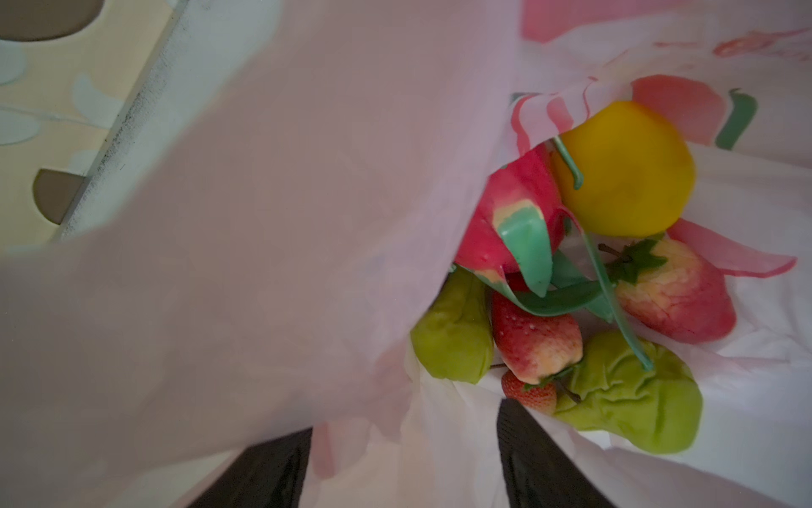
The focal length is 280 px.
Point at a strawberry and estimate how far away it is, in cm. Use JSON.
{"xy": [672, 291], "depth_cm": 17.0}
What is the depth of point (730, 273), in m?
0.187
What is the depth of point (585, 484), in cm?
6.1
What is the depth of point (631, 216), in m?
0.173
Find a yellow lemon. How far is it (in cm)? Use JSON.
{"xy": [627, 149], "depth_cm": 16.5}
